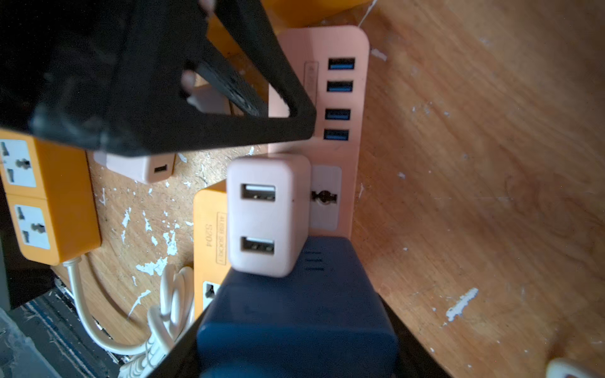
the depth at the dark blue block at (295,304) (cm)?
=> 6.6 cm or so.
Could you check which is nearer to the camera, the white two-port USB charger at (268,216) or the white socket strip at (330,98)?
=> The white two-port USB charger sits closer.
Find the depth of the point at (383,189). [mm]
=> 138 mm.
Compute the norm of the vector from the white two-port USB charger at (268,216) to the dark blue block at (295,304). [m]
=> About 0.028 m, straight-line.
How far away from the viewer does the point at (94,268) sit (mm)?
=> About 216 mm from the camera.
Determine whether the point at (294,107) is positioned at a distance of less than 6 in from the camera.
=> Yes.
